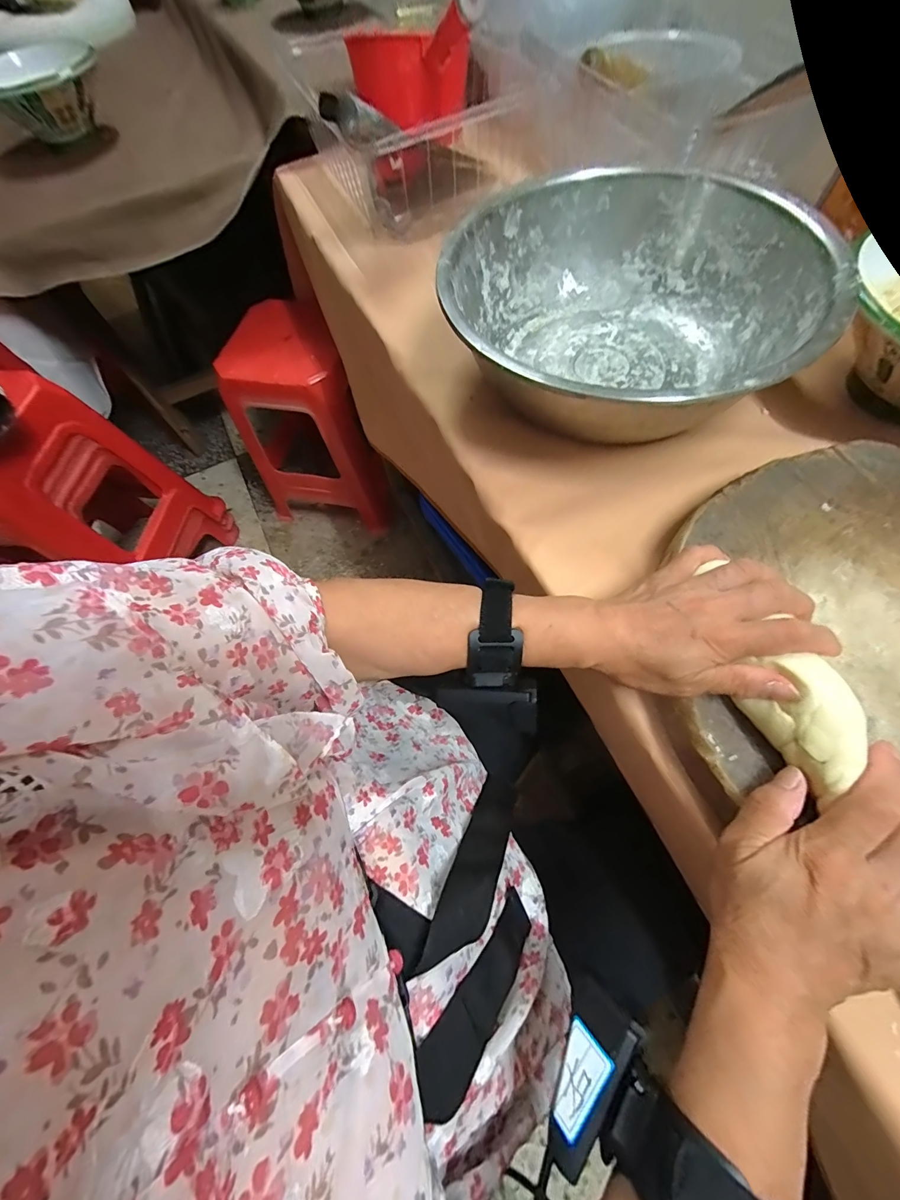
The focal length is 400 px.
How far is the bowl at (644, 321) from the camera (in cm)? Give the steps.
Edges: (437, 300), (857, 300)
Real span ≈ 41.6 cm
Span in the image = 857 − 437 = 420 px
Distance = focal length × real span ÷ span in the image = 400 × 41.6 ÷ 420 = 39.6 cm
